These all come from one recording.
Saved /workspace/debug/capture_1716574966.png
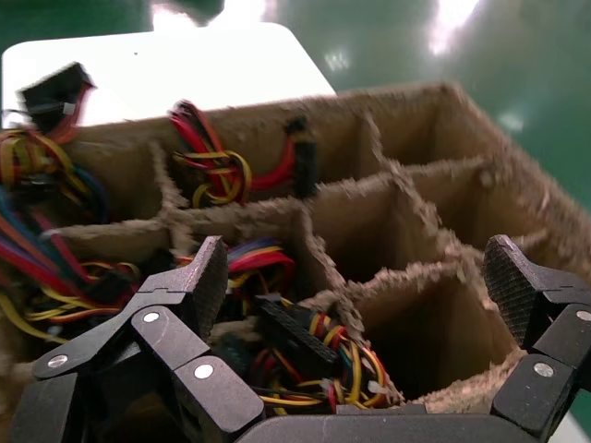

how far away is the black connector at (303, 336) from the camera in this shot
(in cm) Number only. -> 21.9
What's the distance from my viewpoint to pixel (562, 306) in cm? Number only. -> 10.2
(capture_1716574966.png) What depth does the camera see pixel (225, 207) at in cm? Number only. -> 29.4
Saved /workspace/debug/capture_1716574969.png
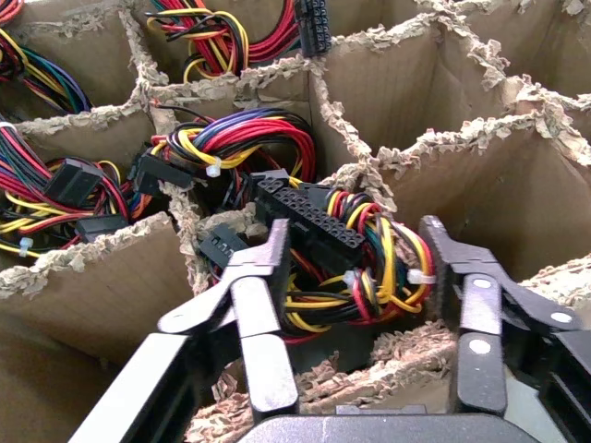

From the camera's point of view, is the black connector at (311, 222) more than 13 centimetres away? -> Yes.
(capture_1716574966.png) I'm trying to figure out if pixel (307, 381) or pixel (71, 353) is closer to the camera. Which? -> pixel (71, 353)
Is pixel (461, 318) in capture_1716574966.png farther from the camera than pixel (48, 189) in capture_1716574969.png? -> Yes.
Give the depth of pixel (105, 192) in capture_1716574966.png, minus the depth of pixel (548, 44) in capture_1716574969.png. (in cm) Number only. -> 7.1
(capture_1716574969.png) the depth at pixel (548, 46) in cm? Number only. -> 25.8
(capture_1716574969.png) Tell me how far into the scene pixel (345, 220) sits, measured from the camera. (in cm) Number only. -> 16.5
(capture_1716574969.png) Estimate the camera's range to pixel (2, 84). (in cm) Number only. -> 24.0
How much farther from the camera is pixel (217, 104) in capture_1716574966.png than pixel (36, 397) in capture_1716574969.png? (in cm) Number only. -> 55.3
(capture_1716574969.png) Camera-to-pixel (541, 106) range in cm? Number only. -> 18.6
